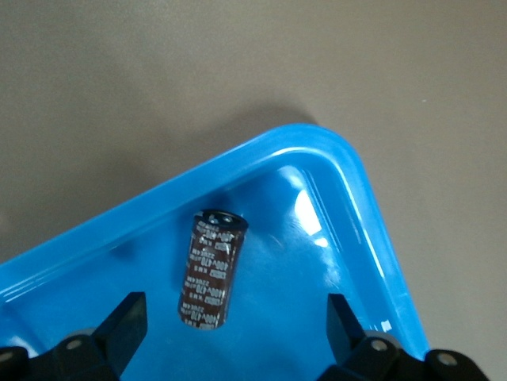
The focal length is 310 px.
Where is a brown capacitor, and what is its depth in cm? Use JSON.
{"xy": [209, 271], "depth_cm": 16.0}
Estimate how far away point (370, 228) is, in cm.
16.1
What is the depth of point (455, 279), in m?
0.217
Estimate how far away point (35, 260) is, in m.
0.146
